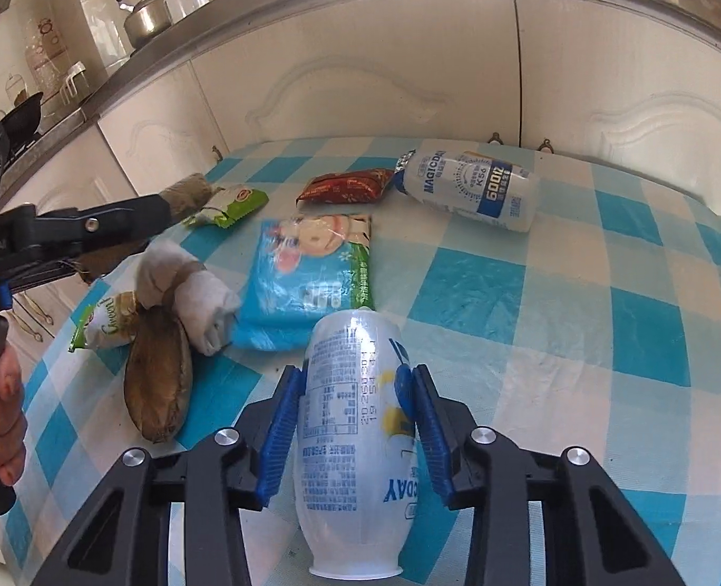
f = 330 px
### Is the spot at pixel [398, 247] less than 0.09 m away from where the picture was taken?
no

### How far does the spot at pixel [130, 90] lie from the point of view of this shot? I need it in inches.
15 in

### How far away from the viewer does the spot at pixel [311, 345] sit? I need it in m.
0.12 m

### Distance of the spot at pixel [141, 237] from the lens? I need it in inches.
5 in

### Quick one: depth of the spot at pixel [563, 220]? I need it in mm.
191 mm

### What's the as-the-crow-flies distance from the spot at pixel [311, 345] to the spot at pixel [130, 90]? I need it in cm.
61 cm

